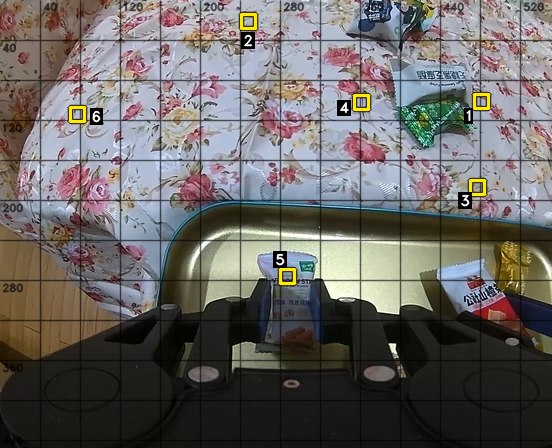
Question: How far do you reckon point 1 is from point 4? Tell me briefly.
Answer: About 0.118 m, straight-line.

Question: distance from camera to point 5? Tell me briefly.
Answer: Somewhere near 0.147 m.

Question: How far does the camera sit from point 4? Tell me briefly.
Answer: About 0.194 m from the camera.

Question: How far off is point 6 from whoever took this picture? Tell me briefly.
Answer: 0.199 m from the camera.

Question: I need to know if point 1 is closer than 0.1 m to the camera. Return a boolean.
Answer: False

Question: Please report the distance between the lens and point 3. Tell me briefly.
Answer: Roughly 0.168 m.

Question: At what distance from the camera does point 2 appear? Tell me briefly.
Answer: Estimated at 0.226 m.

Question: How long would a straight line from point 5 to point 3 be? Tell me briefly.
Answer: 0.142 m

